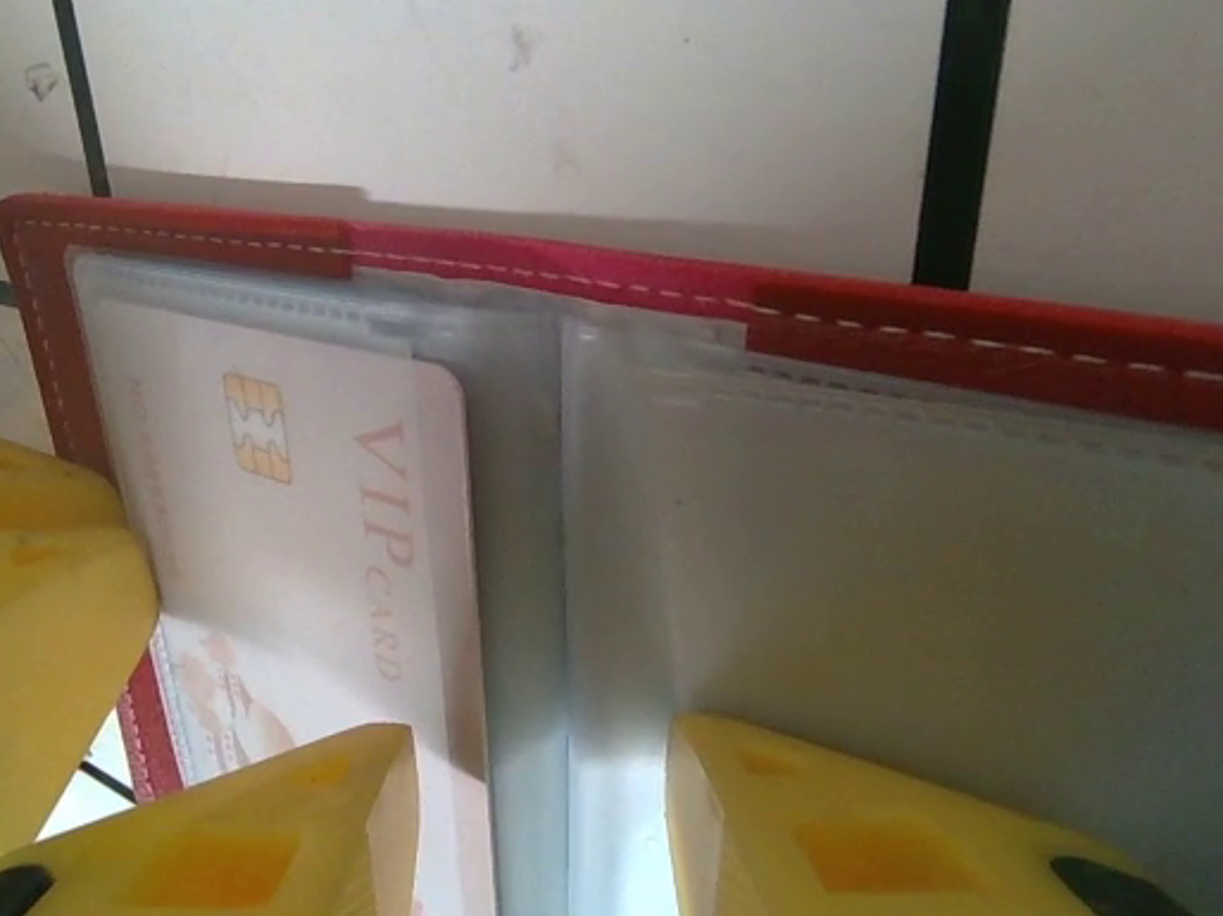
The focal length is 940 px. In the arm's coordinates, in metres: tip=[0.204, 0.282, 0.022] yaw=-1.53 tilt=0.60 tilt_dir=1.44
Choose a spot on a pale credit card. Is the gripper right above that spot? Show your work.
Pale credit card: pixel (291, 469)
Going straight down, the gripper lands at: (564, 744)
Offset right in the picture ≈ -0.030 m
Offset up in the picture ≈ 0.026 m
Picture right, in the arm's axes = (cos(yaw), sin(yaw)) = (cos(-1.53), sin(-1.53)) = (0.041, -0.999)
Picture up, in the arm's axes = (-sin(yaw), cos(yaw)) = (0.999, 0.041)
Move = offset right × picture right + offset up × picture up = -0.030 × (0.041, -0.999) + 0.026 × (0.999, 0.041) = (0.025, 0.031) m
Target = tip + move = (0.204, 0.282) + (0.025, 0.031) = (0.229, 0.313) m
Length of the move = √(0.025² + 0.031²) = 0.040 m
Lined up (within 0.02 m)? 0.040 ≥ 0.02, so no
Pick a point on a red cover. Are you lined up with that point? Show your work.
Red cover: pixel (1183, 374)
Going straight down, the gripper lands at: (564, 744)
Offset right in the picture ≈ 0.044 m
Offset up in the picture ≈ 0.046 m
Picture right, in the arm's axes = (cos(yaw), sin(yaw)) = (cos(-1.53), sin(-1.53)) = (0.041, -0.999)
Picture up, in the arm's axes = (-sin(yaw), cos(yaw)) = (0.999, 0.041)
Move = offset right × picture right + offset up × picture up = 0.044 × (0.041, -0.999) + 0.046 × (0.999, 0.041) = (0.048, -0.042) m
Target = tip + move = (0.204, 0.282) + (0.048, -0.042) = (0.252, 0.240) m
Length of the move = √(0.048² + (-0.042)²) = 0.064 m
Lined up (within 0.02 m)? 0.064 ≥ 0.02, so no
